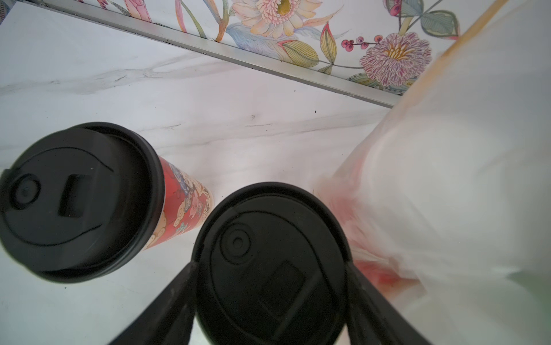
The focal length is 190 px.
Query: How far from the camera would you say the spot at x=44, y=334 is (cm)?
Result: Approximately 24.8 centimetres
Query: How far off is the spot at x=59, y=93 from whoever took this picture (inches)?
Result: Approximately 12.6 inches
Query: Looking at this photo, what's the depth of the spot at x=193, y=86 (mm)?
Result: Approximately 317 millimetres
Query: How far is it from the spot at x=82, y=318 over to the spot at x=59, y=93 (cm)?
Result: Approximately 32.4 centimetres
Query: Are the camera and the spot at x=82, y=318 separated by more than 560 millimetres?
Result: Nope
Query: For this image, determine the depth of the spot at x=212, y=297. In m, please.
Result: Approximately 0.089 metres
